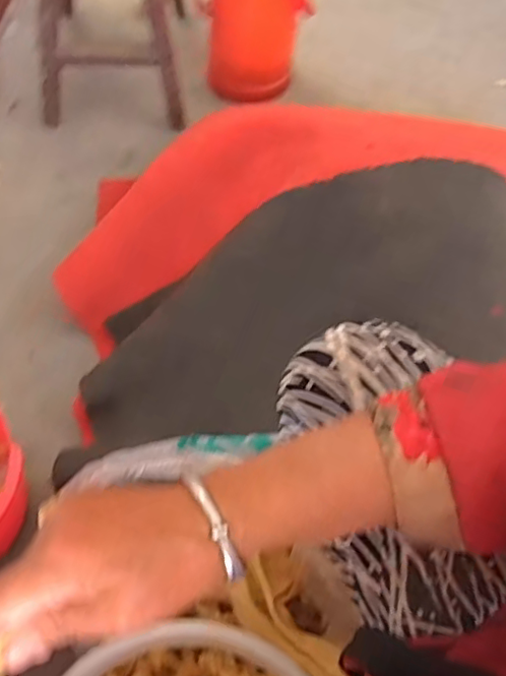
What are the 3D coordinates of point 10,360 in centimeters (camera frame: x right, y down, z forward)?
(-34.8, 3.4, 84.8)

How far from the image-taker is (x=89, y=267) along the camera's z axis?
0.833 metres

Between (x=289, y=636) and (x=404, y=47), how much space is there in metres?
1.138

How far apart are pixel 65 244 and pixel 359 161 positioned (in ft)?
1.609

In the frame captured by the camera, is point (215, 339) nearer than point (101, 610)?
No

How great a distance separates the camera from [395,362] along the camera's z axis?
414mm

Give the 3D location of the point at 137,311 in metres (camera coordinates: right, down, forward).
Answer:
(-0.164, -0.034, 0.852)

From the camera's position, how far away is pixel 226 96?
1.206 metres

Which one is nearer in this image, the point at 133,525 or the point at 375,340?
the point at 133,525

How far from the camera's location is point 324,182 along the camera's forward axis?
31.46 inches

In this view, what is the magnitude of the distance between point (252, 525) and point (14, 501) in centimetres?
42.8

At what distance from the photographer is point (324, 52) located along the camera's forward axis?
1.232m

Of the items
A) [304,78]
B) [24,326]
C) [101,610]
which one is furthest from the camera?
[304,78]

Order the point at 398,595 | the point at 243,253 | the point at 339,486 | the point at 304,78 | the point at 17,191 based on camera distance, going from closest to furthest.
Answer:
the point at 339,486 < the point at 398,595 < the point at 243,253 < the point at 17,191 < the point at 304,78

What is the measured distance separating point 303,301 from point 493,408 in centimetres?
47.9

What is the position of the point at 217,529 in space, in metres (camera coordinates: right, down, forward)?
(-0.017, 0.090, 0.279)

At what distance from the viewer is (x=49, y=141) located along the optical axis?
1.125 metres

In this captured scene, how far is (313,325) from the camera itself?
2.567 feet

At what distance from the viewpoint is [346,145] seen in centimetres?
82.9

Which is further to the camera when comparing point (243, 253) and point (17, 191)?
point (17, 191)

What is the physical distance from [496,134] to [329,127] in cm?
27.4

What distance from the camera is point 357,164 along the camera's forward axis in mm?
814

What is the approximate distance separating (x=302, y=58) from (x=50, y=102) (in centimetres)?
47.6
